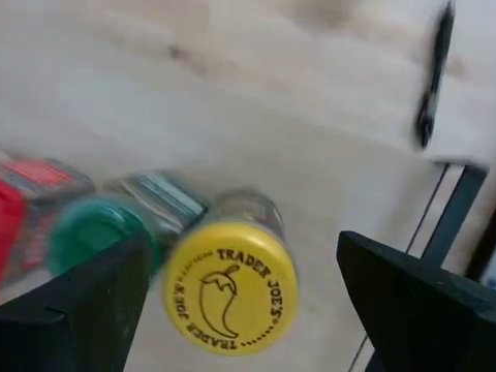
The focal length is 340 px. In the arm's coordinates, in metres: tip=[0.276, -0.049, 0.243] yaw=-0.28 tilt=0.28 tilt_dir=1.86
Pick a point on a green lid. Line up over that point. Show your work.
Green lid: pixel (103, 218)
Going straight down, the gripper lands at: (248, 239)
Offset right in the image ~ -0.057 m
Offset up in the image ~ 0.003 m
Image right, in the arm's axes = (cos(yaw), sin(yaw)) = (cos(-0.28), sin(-0.28)) = (0.961, -0.276)
Image up, in the arm's axes = (-sin(yaw), cos(yaw)) = (0.276, 0.961)
Move = offset right * image right + offset up * image up = -0.057 * (0.961, -0.276) + 0.003 * (0.276, 0.961) = (-0.054, 0.019) m
New position = tip + move = (0.276, -0.049) + (-0.054, 0.019) = (0.222, -0.030) m
Length of the move = sqrt((-0.054)**2 + 0.019**2) = 0.057 m
Lined up before the move (within 0.02 m)? 0.057 >= 0.02, so no
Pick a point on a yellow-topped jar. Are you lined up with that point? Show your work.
Yellow-topped jar: pixel (230, 295)
Going straight down, the gripper lands at: (248, 239)
Offset right in the image ~ -0.006 m
Offset up in the image ~ -0.019 m
Image right, in the arm's axes = (cos(yaw), sin(yaw)) = (cos(-0.28), sin(-0.28)) = (0.961, -0.276)
Image up, in the arm's axes = (-sin(yaw), cos(yaw)) = (0.276, 0.961)
Move = offset right * image right + offset up * image up = -0.006 * (0.961, -0.276) + (-0.019) * (0.276, 0.961) = (-0.011, -0.017) m
New position = tip + move = (0.276, -0.049) + (-0.011, -0.017) = (0.265, -0.066) m
Length of the move = sqrt((-0.011)**2 + (-0.017)**2) = 0.02025 m
Lined up (within 0.02 m)? 0.02025 >= 0.02, so no
